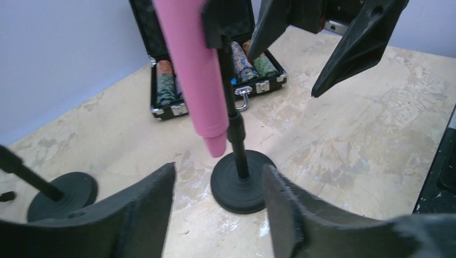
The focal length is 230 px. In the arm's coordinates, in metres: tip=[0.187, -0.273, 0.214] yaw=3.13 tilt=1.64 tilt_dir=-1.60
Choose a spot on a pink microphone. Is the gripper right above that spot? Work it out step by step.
Pink microphone: at (195, 59)
Where the gripper would land: below the image
Gap right in the image ~ -0.009 m
Gap up in the image ~ 0.056 m
Image right, in the arm's axes = (cos(yaw), sin(yaw)) = (cos(3.13), sin(3.13)) = (-1.000, 0.012)
Image up, in the arm's axes = (-sin(yaw), cos(yaw)) = (-0.012, -1.000)
Move = gap right * image right + gap up * image up = -0.009 * (-1.000, 0.012) + 0.056 * (-0.012, -1.000) = (0.008, -0.056) m
New position = tip + move = (0.187, -0.273) + (0.008, -0.056) = (0.195, -0.329) m
Distance to move = sqrt(0.008**2 + (-0.056)**2) = 0.057 m
Lined up (within 0.02 m)? 0.057 >= 0.02, so no
